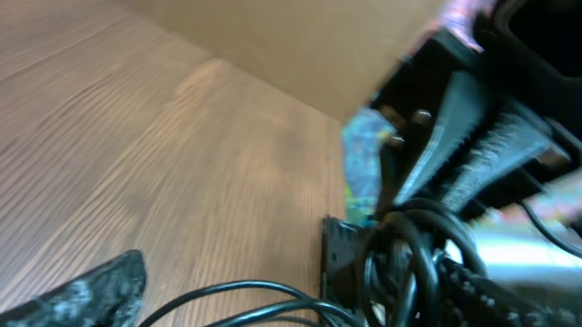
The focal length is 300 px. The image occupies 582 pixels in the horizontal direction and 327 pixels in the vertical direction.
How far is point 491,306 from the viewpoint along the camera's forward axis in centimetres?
6.7

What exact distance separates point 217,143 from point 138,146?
0.473 feet

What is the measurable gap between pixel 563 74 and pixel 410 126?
0.064 m

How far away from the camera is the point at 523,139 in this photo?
0.422ft

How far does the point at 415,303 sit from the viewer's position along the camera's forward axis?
0.086 metres

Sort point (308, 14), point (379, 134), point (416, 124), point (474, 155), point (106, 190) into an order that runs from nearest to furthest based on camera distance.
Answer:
point (474, 155) < point (416, 124) < point (106, 190) < point (308, 14) < point (379, 134)

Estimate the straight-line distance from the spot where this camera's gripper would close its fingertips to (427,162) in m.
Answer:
0.069

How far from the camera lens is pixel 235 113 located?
672 millimetres

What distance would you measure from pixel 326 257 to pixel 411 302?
0.426 meters

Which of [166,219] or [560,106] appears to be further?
[166,219]

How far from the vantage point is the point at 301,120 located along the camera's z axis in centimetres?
79.1

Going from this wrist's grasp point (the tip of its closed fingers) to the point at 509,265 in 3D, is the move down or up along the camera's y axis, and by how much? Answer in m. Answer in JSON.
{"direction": "down", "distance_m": 0.082}

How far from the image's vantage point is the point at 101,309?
73 millimetres

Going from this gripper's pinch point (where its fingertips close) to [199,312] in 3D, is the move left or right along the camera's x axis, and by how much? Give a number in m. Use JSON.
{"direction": "left", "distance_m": 0.115}

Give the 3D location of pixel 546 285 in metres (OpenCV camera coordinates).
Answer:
(0.283, 0.135, 0.325)

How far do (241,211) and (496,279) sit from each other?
365 mm

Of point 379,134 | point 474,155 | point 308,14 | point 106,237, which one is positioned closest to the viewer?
point 474,155

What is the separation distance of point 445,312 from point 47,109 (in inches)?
22.53

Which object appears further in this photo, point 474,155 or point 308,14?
point 308,14

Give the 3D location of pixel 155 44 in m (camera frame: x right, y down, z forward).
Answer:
(-0.326, -0.288, 0.703)

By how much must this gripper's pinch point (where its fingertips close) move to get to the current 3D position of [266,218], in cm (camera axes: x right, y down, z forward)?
(-4.3, 6.2, 42.3)

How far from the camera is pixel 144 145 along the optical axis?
1.622 ft

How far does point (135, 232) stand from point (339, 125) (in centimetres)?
63.2

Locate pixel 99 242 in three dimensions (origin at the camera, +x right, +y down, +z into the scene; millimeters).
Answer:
(-240, 99, 365)

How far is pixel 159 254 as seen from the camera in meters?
0.391

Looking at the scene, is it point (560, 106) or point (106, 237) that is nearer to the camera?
point (560, 106)

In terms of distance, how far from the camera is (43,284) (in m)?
0.313
